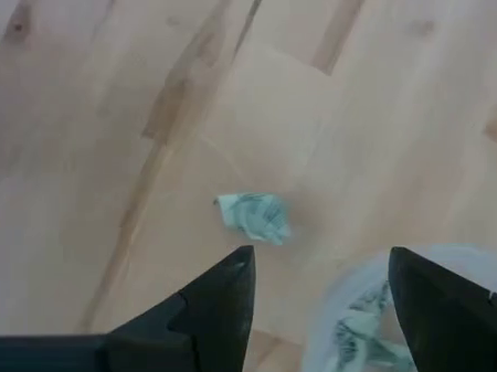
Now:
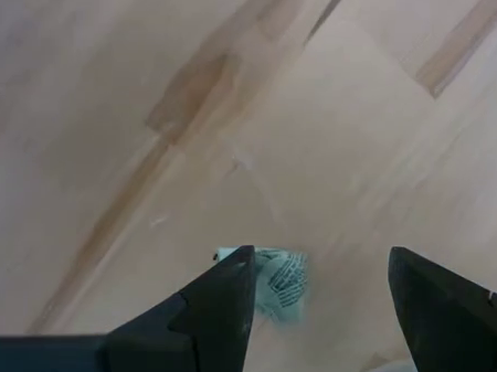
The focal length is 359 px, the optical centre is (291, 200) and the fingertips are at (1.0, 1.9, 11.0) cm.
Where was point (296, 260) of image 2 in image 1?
[277, 198]
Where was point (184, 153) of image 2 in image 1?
[173, 150]
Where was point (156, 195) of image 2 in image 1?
[161, 181]
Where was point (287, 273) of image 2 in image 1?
[274, 207]
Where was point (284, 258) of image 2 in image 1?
[271, 198]
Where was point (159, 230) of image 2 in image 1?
[168, 203]
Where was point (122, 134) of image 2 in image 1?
[130, 145]
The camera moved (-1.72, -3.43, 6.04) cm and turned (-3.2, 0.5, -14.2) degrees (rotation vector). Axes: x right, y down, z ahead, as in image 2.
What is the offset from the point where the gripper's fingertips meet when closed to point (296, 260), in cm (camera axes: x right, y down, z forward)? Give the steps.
In image 1: (277, 198)
Lens distortion: small
With the camera's turn undone = (277, 198) rotated by (3.2, -0.5, 14.2) degrees = (277, 174)
Disparity in y = 174 - 260 = -86 px
Pixels from centre = 174 - 200 = -26 px
Depth = (focal length × move down - pixels from centre × move ahead) / disparity = (359 × (-3.43) - (-26) × 6.04) / (-86) = (-1231.37 - (-157.04)) / (-86) = -1074.33 / (-86) = 12.5 cm
Right of the camera = (x - centre x) × depth / focal length = (296 - 291) × 12.5 / 359 = 0.2 cm
Down from the camera = (y - centre y) × depth / focal length = (260 - 200) × 12.5 / 359 = 2.1 cm
Offset = (right, down, depth) - fingertips = (0.2, 2.1, 12.5) - (1.0, 1.9, 11.0) = (-0.8, 0.2, 1.5) cm
Between the fingers? maybe
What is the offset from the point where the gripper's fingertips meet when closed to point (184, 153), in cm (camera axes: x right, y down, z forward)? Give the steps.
In image 1: (173, 150)
Lens distortion: small
With the camera's turn undone = (173, 150) rotated by (3.2, -0.5, 14.2) degrees = (187, 101)
Disparity in y = 101 - 153 = -52 px
Pixels from centre = 101 - 200 = -99 px
Depth = (focal length × move down - pixels from centre × move ahead) / disparity = (359 × (-3.43) - (-99) × 6.04) / (-52) = (-1231.37 - (-597.96)) / (-52) = -633.41 / (-52) = 12.2 cm
Right of the camera = (x - centre x) × depth / focal length = (184 - 291) × 12.2 / 359 = -3.6 cm
Down from the camera = (y - centre y) × depth / focal length = (153 - 200) × 12.2 / 359 = -1.6 cm
Offset = (right, down, depth) - fingertips = (-3.6, -1.6, 12.2) - (1.0, 1.9, 11.0) = (-4.6, -3.5, 1.2) cm
Between the fingers? no
